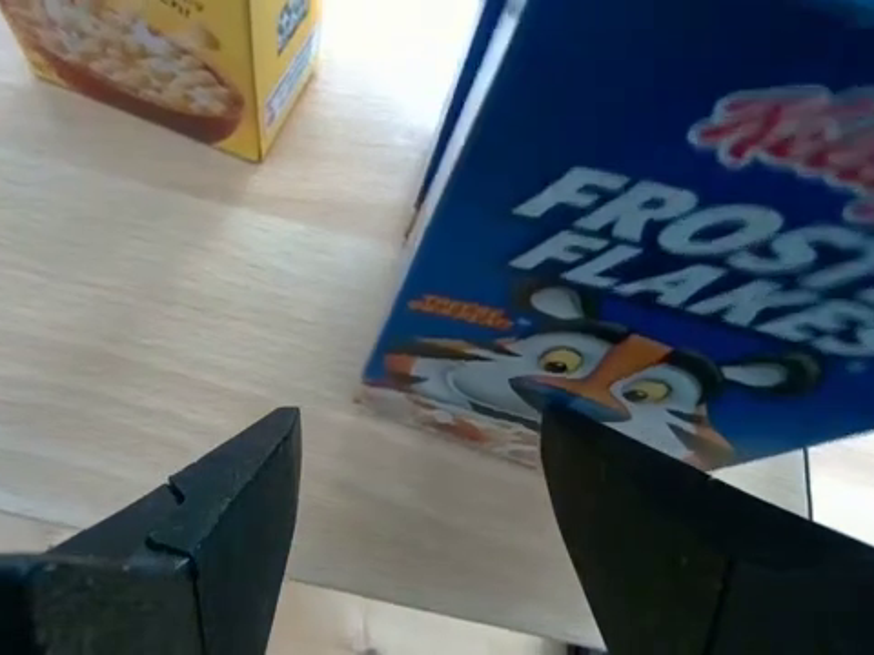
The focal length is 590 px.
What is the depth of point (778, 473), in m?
0.159
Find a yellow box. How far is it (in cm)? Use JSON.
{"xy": [199, 64], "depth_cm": 13.9}
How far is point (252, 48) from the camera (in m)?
0.130
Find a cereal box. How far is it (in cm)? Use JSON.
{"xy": [676, 279], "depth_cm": 6.9}
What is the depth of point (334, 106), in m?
0.181
